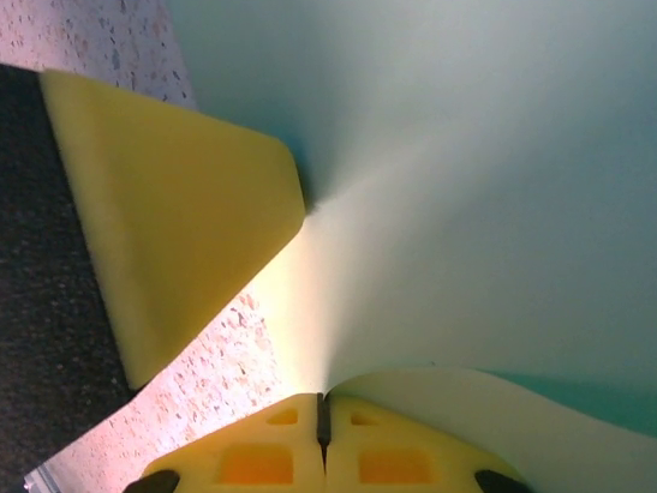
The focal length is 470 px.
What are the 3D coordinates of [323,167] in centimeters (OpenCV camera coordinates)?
(-0.1, -1.3, 7.9)

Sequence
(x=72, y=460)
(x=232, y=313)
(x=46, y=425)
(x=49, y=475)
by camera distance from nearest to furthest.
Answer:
1. (x=46, y=425)
2. (x=232, y=313)
3. (x=72, y=460)
4. (x=49, y=475)

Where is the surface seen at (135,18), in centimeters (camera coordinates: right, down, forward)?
(-4.5, -5.3, 10.6)

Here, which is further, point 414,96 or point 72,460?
point 72,460

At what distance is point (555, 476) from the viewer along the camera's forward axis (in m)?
0.07

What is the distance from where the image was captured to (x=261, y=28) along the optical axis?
0.08 meters

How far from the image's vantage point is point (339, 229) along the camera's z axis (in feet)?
0.26

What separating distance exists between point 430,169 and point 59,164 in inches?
1.77

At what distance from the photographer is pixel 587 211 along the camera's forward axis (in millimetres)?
53

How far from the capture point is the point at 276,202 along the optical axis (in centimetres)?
7.2

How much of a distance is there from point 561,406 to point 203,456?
0.05m

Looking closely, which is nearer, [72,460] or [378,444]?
[378,444]

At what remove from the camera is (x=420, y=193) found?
6.7cm

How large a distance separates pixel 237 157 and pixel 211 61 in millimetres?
37

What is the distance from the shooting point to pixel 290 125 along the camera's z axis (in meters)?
0.08

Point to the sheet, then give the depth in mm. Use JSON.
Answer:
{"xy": [473, 169], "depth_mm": 60}

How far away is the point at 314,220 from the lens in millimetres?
84

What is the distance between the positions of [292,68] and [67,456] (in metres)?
0.38
